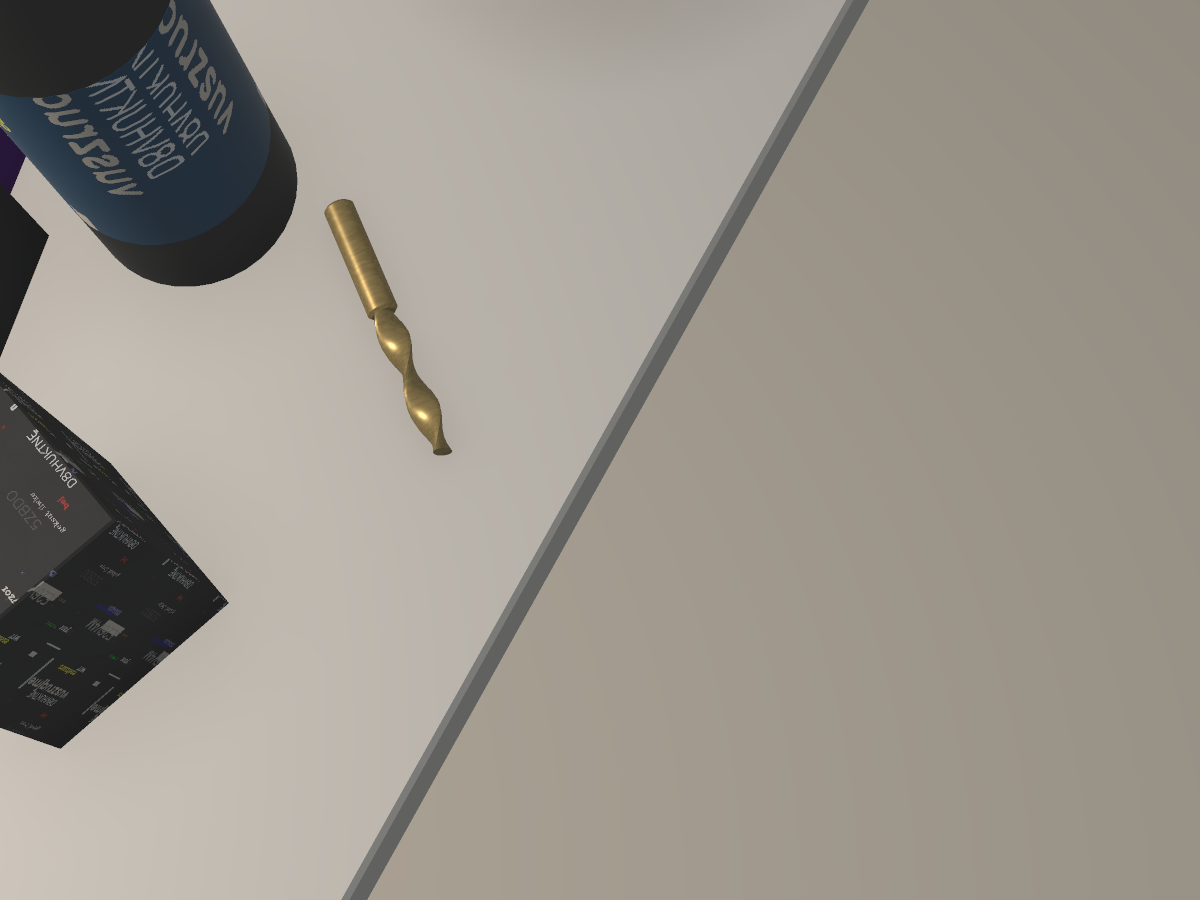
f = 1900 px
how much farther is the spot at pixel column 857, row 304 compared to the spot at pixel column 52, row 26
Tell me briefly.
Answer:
Around 2.8 ft, I think.
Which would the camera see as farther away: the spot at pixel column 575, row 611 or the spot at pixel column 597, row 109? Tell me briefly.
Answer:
The spot at pixel column 575, row 611 lies farther out.
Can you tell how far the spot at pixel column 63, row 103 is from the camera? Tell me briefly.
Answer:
Estimated at 1.8 ft.
